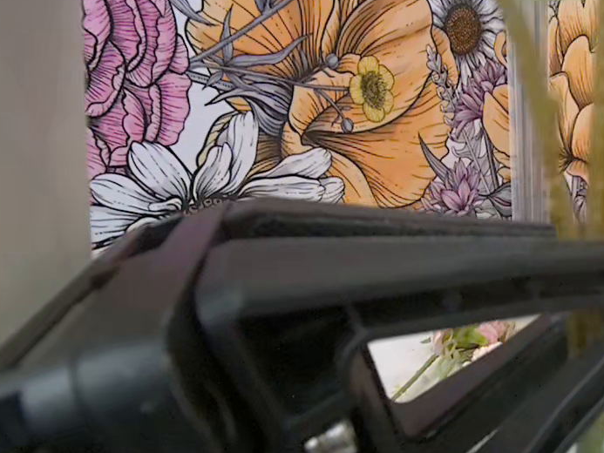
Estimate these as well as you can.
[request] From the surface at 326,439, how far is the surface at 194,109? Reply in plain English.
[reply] The 3D distance between the surface at 326,439 and the surface at 194,109 comes to 0.639 meters.
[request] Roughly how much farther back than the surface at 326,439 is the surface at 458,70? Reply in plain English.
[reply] With the surface at 326,439 set to zero depth, the surface at 458,70 sits at 0.707 meters.
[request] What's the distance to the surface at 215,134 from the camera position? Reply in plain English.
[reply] The z-distance from the camera to the surface at 215,134 is 0.704 meters.
